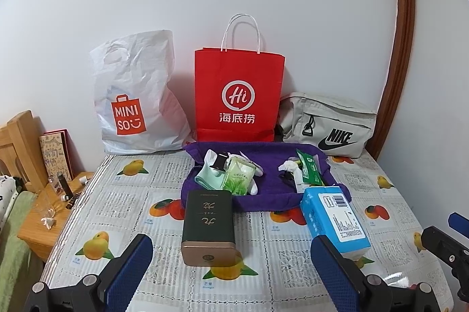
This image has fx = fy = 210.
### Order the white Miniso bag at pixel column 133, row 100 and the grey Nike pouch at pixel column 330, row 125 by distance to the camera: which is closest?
The nearer one is the white Miniso bag.

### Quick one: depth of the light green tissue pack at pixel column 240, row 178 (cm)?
The depth is 41.7 cm.

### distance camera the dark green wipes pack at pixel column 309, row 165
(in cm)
It's about 48.7 cm away.

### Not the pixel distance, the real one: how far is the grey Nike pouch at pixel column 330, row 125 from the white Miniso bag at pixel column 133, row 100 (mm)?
Roughly 536 mm.

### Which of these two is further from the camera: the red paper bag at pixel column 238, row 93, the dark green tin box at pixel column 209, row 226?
It's the red paper bag.

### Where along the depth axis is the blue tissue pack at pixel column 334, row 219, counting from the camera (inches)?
Depth: 13.3 in.

